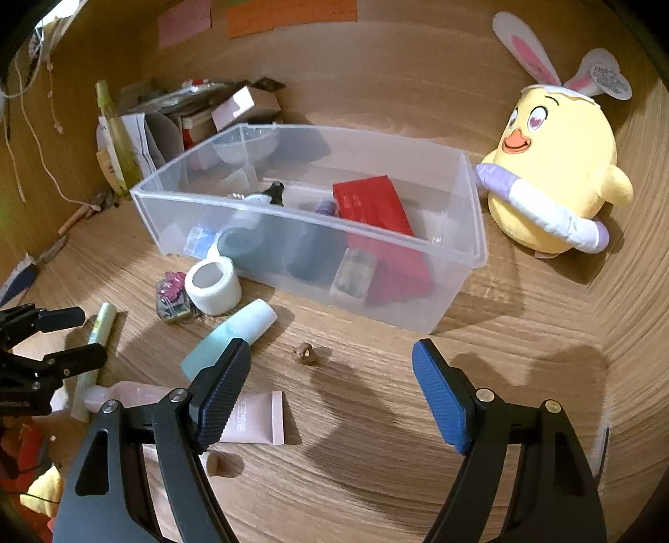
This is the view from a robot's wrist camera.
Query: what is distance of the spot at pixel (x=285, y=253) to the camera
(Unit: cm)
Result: 15.1
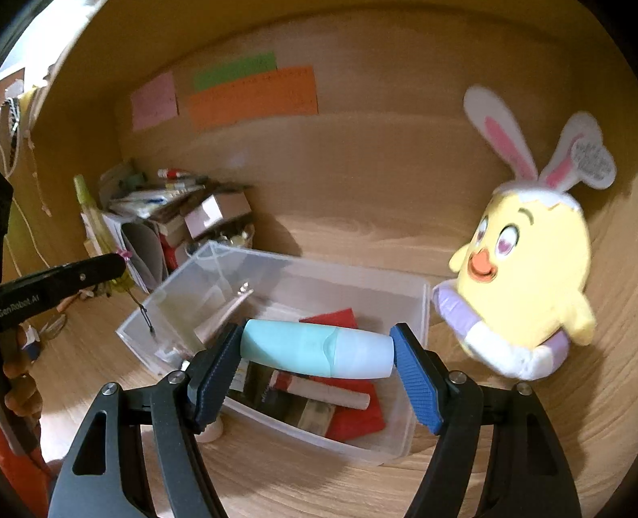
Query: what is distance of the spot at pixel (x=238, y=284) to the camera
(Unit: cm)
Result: 31.4
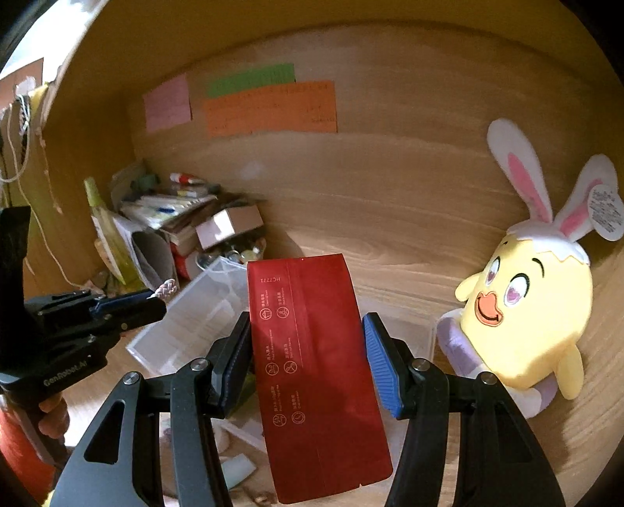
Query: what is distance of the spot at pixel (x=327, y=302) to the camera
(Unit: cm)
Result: 11.6
